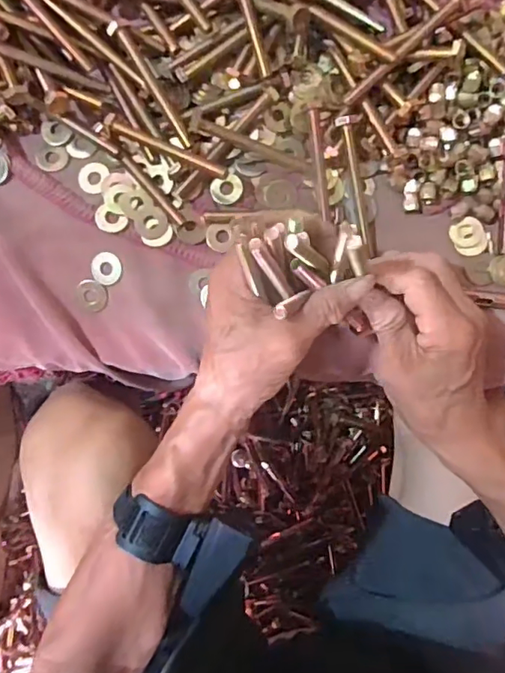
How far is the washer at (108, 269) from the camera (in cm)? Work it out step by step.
Opposite edges: (106, 251), (106, 286)
Actual size ≈ 2.8 cm
Size in pixels = 286 - 251 = 35 px
Focal length ≈ 540 px
Distance = focal length · actual size / size in pixels = 540 · 2.8 / 35 = 43.2 cm
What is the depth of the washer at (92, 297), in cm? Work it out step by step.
Opposite edges: (93, 279), (93, 312)
Actual size ≈ 2.6 cm
Size in pixels = 312 - 279 = 33 px
Distance = focal length · actual size / size in pixels = 540 · 2.6 / 33 = 42.5 cm
